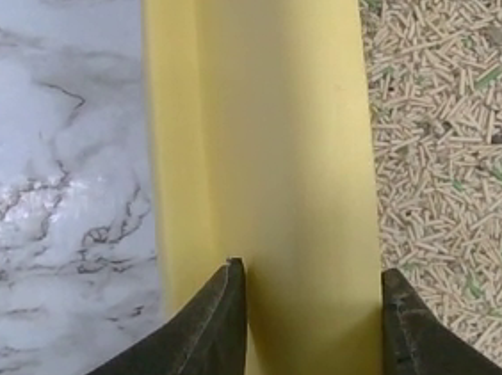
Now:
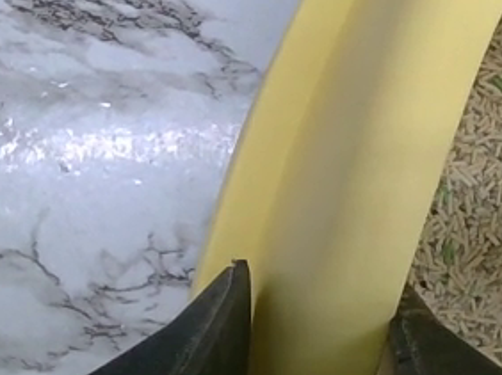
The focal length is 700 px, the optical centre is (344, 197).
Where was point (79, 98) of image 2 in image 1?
out of view
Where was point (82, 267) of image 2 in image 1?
out of view
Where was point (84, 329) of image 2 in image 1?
out of view
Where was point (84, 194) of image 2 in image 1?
out of view
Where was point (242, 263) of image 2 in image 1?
on the gripper
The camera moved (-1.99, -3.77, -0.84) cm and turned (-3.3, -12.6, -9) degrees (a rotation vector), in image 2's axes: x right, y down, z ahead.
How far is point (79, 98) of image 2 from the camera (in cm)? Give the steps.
Match in image 1: out of view, so can't triangulate
Depth by eye ≈ 25.1 cm
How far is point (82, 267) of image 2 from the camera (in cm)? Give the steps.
Match in image 1: out of view, so can't triangulate
Depth by eye ≈ 25.0 cm
